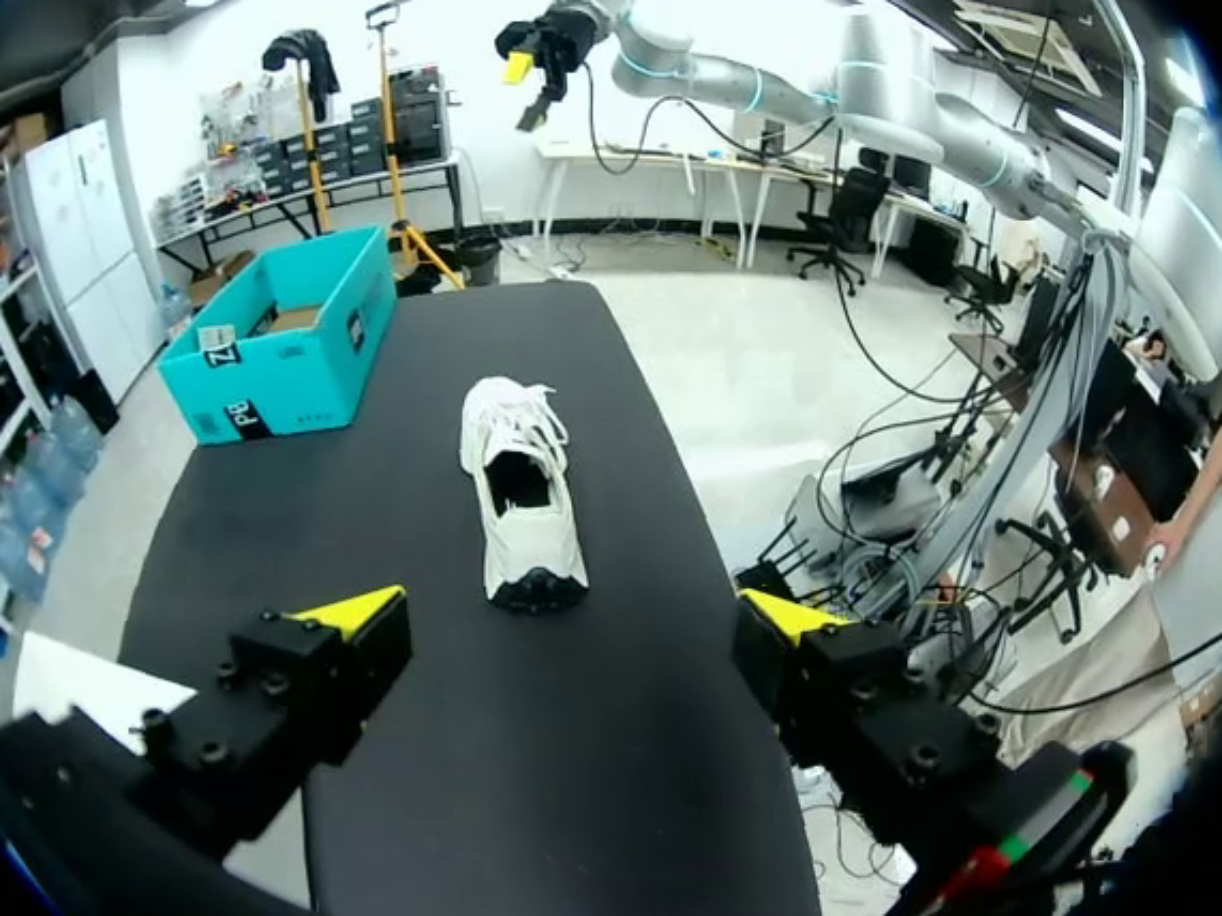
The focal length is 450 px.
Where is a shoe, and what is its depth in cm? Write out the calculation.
Location: (516, 439)
Edges: (479, 500), (568, 487)
Apparent size = sqrt((568 - 479)**2 + (500 - 487)**2) = 90 px
Physical size ~ 7.5 cm
Distance from the camera = focal length * physical size / apparent size = 450 * 7.5 / 90 = 37.5 cm
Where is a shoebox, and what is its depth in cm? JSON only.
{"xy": [272, 358], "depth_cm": 46.2}
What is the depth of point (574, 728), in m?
0.308
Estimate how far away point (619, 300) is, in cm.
242.8
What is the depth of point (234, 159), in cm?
210.5
